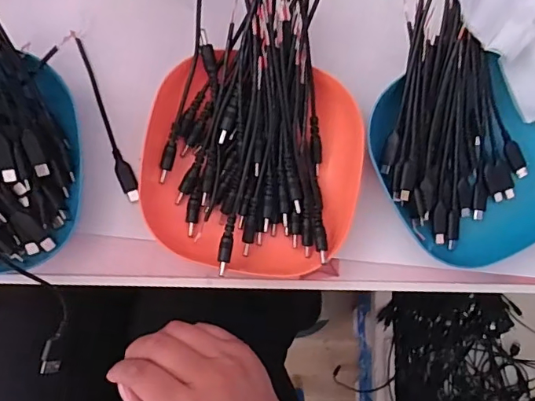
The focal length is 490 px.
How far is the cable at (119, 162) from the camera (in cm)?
33.6
